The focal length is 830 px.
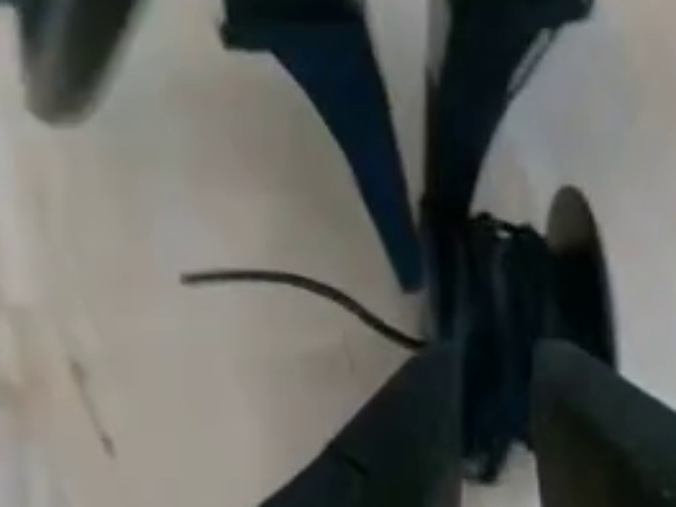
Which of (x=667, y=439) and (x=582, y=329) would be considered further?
(x=582, y=329)

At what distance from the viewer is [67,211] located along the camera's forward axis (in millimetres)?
221

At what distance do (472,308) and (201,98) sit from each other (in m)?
0.105

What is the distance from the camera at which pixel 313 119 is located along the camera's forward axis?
22.9 cm

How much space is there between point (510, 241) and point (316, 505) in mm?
118

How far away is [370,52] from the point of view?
0.534 feet

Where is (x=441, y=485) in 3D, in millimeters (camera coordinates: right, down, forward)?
(9, 20, 72)

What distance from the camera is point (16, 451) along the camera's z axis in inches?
7.98

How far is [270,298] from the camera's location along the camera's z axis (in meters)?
0.214

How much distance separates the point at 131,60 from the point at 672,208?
15.6cm

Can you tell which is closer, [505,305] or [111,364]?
[505,305]

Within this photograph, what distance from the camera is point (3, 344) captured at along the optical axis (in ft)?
0.690

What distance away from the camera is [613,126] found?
229 mm

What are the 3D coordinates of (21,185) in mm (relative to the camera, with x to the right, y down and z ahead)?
(-81, -18, 223)

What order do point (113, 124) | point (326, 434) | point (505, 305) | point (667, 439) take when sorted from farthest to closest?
point (113, 124)
point (326, 434)
point (505, 305)
point (667, 439)

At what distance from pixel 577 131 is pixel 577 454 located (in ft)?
0.519

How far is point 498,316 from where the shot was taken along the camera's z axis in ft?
0.543

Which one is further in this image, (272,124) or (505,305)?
(272,124)

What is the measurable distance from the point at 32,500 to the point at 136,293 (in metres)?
0.053

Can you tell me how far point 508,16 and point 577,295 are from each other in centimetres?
5.8

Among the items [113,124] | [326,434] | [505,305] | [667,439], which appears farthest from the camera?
[113,124]

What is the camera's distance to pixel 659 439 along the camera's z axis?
0.235 ft

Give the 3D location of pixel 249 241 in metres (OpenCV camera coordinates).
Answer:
(-0.022, -0.003, 0.218)
